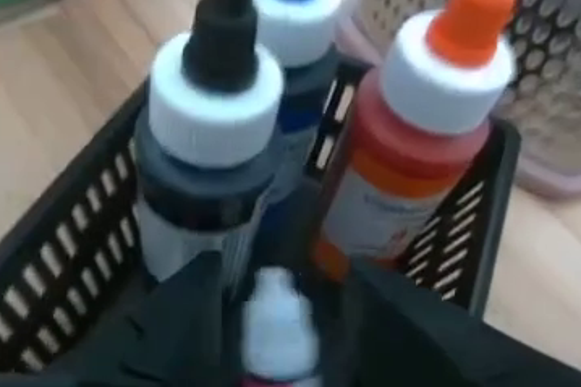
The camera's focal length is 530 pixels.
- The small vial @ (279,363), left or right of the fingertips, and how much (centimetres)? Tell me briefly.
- Looks like 0.1 centimeters to the left.
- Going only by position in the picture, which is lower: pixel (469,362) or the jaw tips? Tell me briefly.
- In the picture, pixel (469,362) appears lower than the jaw tips.
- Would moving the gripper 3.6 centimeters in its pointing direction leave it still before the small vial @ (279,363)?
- No
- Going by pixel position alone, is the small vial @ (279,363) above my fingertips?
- No.
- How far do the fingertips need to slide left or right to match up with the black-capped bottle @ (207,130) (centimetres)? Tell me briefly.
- Just about 1.7 centimeters to the left.
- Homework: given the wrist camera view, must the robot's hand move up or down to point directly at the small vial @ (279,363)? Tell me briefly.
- Down, toward the small vial @ (279,363).
